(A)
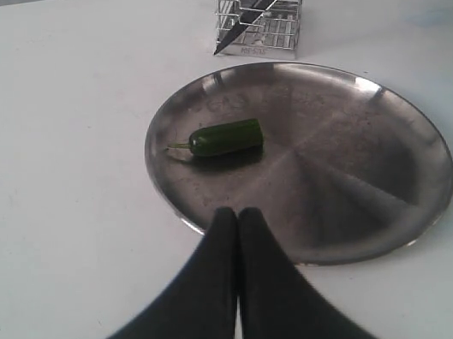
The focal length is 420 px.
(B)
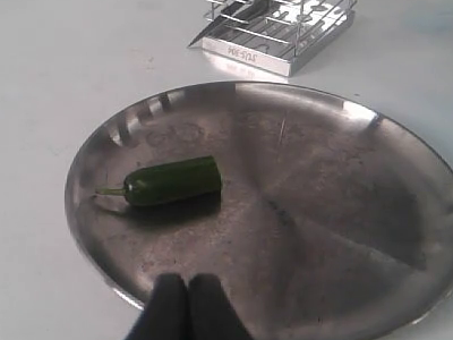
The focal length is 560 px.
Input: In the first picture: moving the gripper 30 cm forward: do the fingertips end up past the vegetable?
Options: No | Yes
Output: Yes
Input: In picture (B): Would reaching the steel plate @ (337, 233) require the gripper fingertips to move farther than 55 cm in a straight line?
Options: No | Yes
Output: No
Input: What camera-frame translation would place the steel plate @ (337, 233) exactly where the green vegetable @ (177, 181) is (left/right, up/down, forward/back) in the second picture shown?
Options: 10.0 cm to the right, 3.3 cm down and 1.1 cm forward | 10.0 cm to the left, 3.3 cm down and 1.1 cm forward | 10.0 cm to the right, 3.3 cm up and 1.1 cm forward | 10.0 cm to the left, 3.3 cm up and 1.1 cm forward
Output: 10.0 cm to the left, 3.3 cm up and 1.1 cm forward
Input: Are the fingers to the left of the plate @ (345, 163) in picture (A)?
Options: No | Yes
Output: Yes
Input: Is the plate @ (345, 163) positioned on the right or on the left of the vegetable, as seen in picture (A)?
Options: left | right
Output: right
